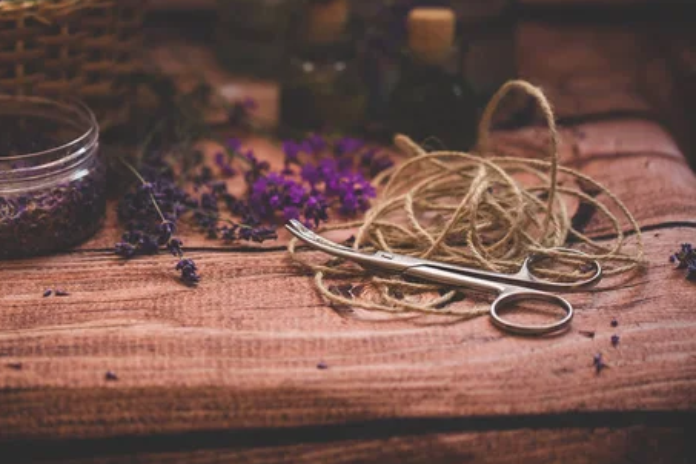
Please compare the glass bottle at (260, 6) and the glass jar at (3, 175) and say which is nearer to the camera.
the glass jar

Tell me the distance between the dried lavender bunch at (260, 200) and the glass jar at (3, 175).
10.3 cm

nearer the camera? the bottle with cork stopper at (323, 68) or the metal scissors at (467, 278)
the metal scissors

